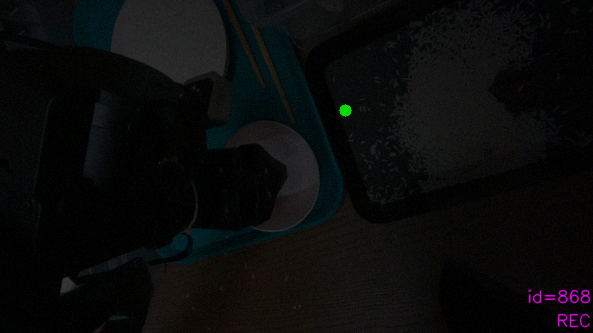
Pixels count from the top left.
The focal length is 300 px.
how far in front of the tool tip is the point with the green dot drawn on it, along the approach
~25.0 cm.
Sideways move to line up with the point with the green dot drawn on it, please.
5.4 cm right.
